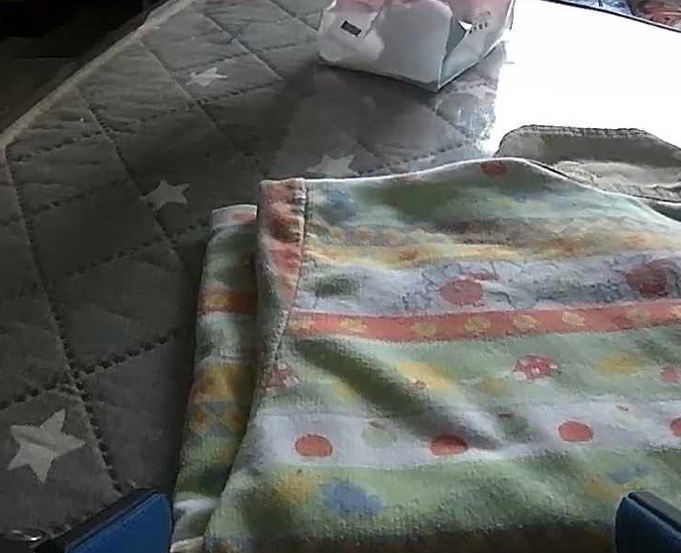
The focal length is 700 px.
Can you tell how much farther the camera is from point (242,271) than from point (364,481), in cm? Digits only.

7.3

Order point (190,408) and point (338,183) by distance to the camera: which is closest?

point (190,408)

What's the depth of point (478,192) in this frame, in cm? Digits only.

26.0

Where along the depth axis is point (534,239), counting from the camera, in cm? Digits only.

24.4

